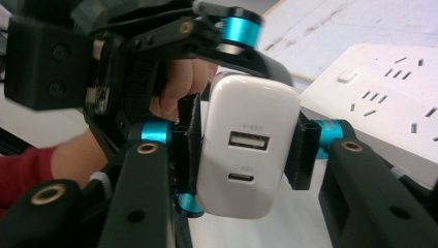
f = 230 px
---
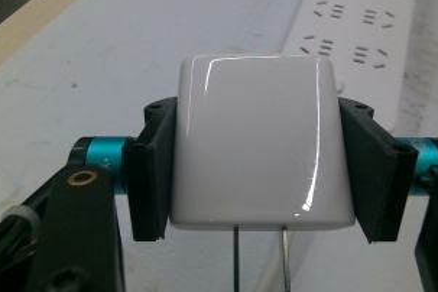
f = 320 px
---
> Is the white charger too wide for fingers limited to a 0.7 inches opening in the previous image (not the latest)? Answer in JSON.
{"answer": true}
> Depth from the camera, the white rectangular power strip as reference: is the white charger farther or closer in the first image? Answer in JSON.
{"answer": "closer"}
